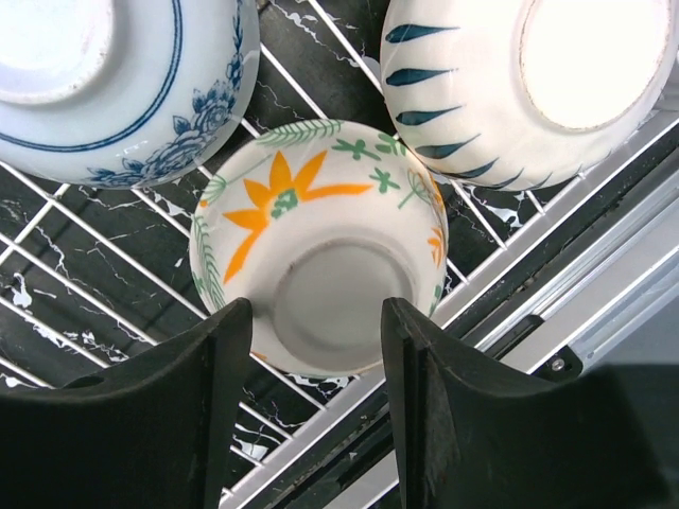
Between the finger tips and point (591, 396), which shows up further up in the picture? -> the finger tips
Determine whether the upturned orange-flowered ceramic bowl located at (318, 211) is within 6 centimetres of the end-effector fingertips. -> yep
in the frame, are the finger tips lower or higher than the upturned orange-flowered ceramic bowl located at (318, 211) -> lower
